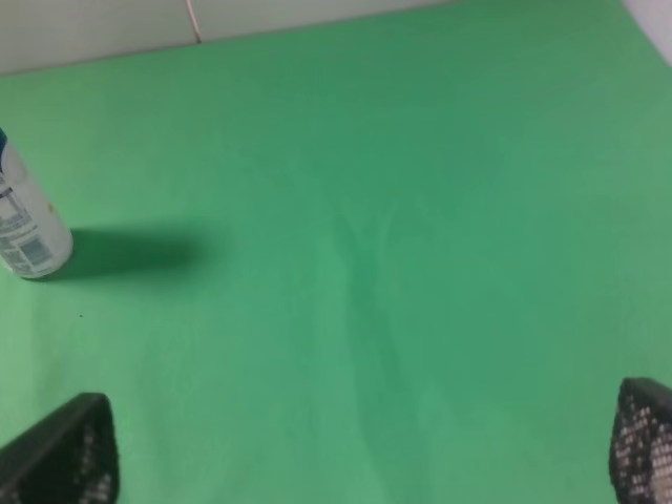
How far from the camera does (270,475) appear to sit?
33.9cm

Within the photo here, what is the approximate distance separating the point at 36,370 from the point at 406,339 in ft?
0.755

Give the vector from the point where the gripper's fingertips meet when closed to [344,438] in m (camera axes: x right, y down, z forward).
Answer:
(0.002, 0.068, 0.228)

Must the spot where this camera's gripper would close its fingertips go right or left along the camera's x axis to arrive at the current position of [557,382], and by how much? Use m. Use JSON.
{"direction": "right", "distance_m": 0.121}

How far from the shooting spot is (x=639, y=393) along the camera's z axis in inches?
4.33

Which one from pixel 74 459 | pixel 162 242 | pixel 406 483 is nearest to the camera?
pixel 74 459

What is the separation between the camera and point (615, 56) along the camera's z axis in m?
0.548

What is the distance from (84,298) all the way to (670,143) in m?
0.433

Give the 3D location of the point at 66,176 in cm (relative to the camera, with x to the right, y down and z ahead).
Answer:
(-21.4, -6.5, 51.3)

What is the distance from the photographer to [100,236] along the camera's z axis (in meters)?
0.466

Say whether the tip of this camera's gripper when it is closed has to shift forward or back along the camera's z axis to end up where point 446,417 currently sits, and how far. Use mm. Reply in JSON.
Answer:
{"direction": "forward", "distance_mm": 230}

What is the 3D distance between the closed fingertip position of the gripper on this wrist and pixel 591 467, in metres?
0.254

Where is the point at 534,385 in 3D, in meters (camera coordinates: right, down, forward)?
(0.113, 0.072, 0.357)

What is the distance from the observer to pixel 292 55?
593mm

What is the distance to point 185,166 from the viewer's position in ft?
1.666

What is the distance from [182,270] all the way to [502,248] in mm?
218

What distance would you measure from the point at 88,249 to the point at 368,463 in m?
0.257

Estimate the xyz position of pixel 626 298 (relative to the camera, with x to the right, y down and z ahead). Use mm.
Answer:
(178, 25, 388)

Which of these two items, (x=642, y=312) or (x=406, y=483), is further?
(x=642, y=312)

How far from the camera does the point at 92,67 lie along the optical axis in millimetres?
609

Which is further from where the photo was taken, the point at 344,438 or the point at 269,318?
the point at 269,318

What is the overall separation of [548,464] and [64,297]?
32.0cm

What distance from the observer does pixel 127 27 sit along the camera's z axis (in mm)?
581

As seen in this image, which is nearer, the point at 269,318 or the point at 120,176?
the point at 269,318

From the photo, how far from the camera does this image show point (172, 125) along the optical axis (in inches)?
21.37

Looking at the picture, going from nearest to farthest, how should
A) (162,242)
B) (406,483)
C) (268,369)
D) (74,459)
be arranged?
(74,459) < (406,483) < (268,369) < (162,242)

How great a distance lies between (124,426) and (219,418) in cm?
5.5
